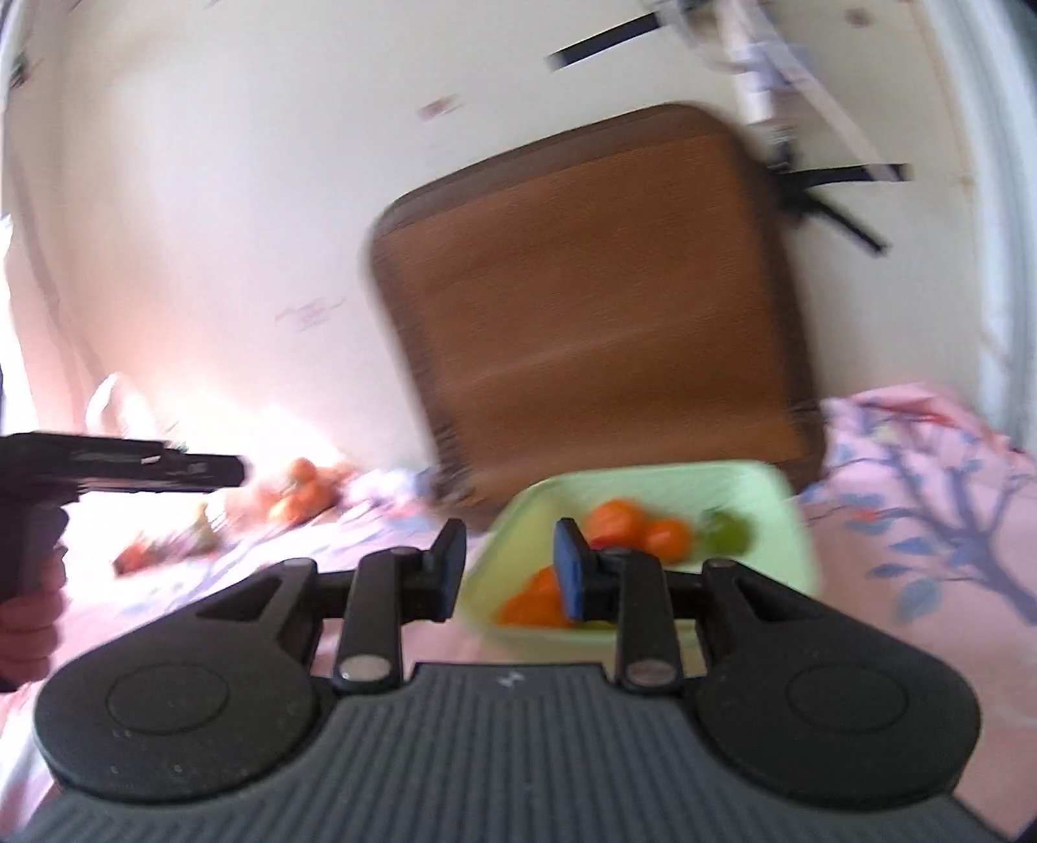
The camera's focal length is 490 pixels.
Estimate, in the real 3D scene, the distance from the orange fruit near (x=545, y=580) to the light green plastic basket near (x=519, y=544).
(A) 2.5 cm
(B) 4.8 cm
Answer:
(B)
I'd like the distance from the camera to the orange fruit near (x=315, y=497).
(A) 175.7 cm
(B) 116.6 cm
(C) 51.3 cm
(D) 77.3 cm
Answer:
(C)
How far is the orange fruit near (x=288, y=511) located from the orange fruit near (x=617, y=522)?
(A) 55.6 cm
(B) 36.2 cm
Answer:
(B)
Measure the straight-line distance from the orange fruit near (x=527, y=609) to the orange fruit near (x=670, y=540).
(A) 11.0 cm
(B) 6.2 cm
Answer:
(A)
